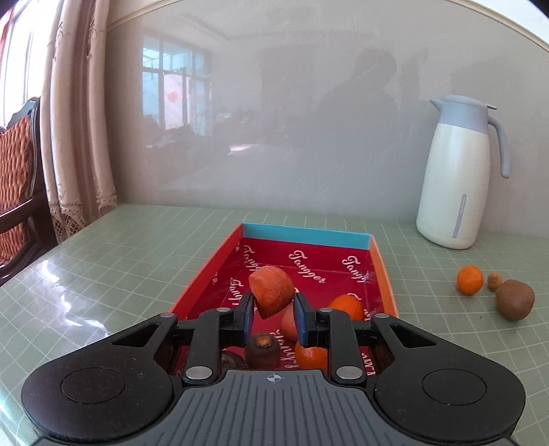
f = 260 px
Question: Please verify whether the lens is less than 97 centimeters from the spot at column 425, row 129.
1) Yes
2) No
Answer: 1

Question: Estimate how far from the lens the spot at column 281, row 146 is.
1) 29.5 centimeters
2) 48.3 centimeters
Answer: 2

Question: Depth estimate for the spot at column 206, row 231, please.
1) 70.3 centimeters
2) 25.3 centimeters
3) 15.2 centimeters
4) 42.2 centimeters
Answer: 4

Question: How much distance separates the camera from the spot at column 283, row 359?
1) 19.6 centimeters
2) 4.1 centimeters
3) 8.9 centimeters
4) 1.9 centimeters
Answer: 1

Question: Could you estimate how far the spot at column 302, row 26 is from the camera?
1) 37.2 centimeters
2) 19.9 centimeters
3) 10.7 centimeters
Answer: 1

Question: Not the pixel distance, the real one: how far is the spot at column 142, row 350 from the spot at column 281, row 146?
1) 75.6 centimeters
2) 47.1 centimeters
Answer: 2

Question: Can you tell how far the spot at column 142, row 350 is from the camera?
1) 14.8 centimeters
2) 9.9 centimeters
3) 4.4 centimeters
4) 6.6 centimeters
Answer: 4

